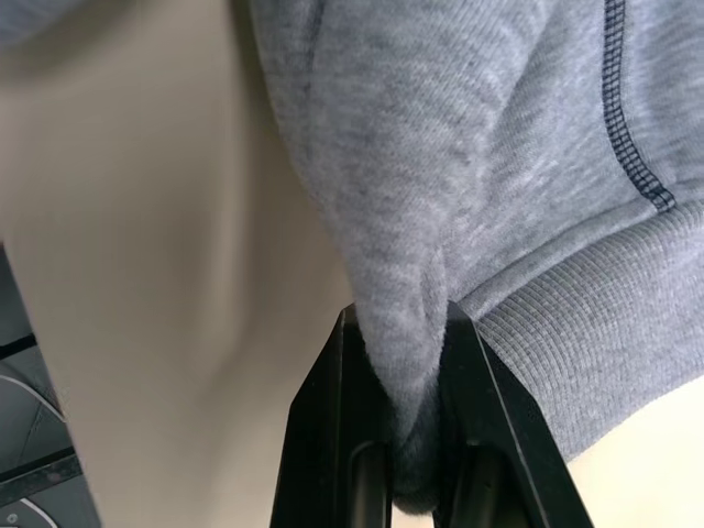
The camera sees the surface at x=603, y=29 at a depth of 89 mm.
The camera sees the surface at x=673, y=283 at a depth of 107 mm.
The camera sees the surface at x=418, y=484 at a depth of 64 mm.
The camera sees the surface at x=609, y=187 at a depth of 104 mm.
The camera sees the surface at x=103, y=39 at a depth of 81 mm.
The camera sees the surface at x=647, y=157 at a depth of 106 mm.
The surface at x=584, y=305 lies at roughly 97 mm from the camera.
